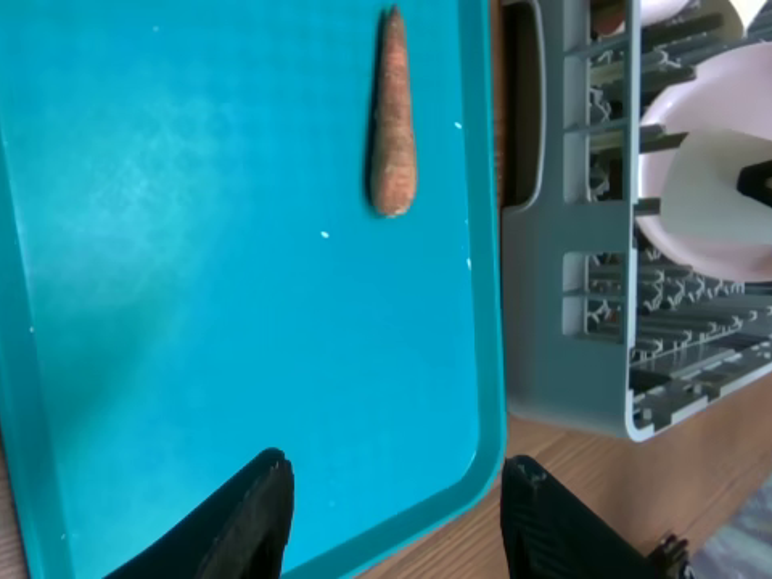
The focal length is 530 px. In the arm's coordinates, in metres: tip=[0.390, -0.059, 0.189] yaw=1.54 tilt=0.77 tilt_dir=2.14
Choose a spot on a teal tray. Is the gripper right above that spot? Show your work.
Teal tray: pixel (224, 319)
Where the gripper would land: (137, 342)
Gap right in the picture ≈ 0.042 m
Gap up in the picture ≈ 0.009 m
Picture right, in the arm's axes = (cos(yaw), sin(yaw)) = (cos(1.54), sin(1.54)) = (0.031, 1.000)
Picture up, in the arm's axes = (-sin(yaw), cos(yaw)) = (-1.000, 0.031)
Move = gap right · picture right + gap up · picture up = 0.042 · (0.031, 1.000) + 0.009 · (-1.000, 0.031) = (-0.008, 0.042) m
Goal = tip + move = (0.390, -0.059) + (-0.008, 0.042) = (0.382, -0.017) m
Distance to move = √((-0.008)² + 0.042²) = 0.043 m
Lined up (within 0.02 m)? 0.043 ≥ 0.02, so no
